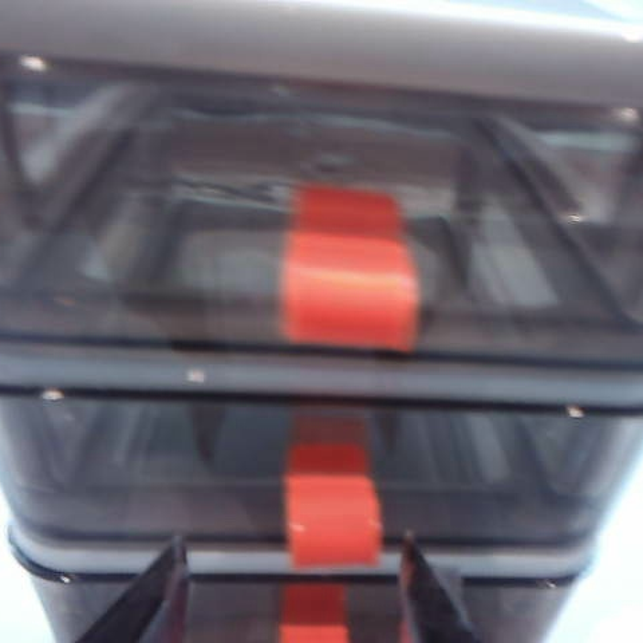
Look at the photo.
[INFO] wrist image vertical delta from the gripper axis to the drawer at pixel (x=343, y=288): up: 1.8 inches
